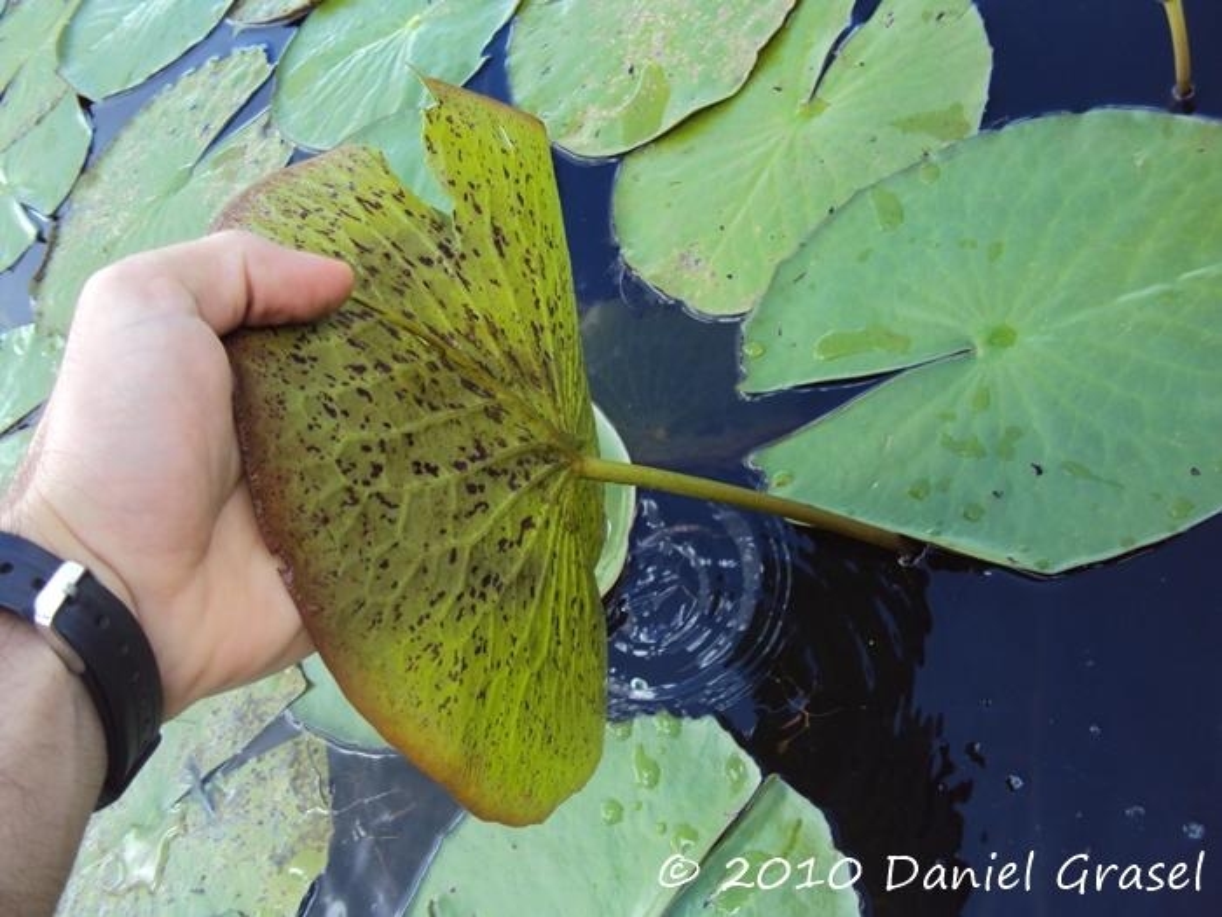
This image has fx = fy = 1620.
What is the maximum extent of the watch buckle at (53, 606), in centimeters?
Roughly 2.5 cm.

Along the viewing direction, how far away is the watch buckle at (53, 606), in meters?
Roughly 0.369 m.

